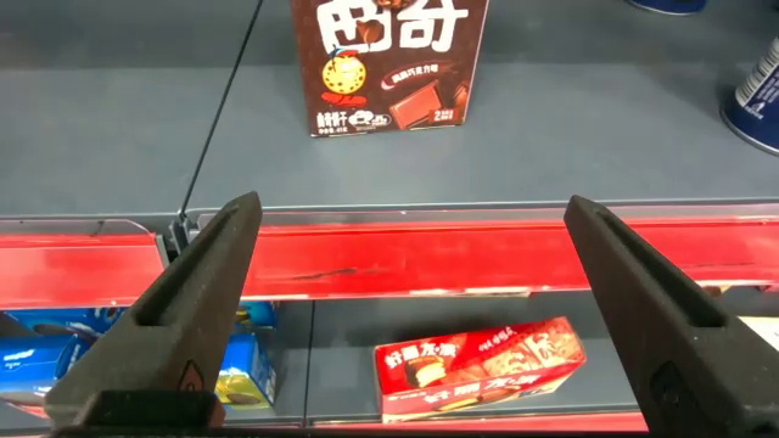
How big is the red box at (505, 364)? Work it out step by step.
True size ≈ 24.5 cm
Edge pixels: (380, 384), (583, 352)
Size in pixels = √((583 - 380)² + (384 - 352)²) = 206 px
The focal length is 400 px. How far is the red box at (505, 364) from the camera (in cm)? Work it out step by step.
Distance from the camera = focal length × true size / size in pixels = 400 × 24.5 / 206 = 47.6 cm
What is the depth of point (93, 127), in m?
0.241
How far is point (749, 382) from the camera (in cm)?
6.5
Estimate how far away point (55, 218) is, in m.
0.199
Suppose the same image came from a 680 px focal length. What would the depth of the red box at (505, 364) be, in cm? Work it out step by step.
Distance from the camera = focal length × true size / size in pixels = 680 × 24.5 / 206 = 80.9 cm
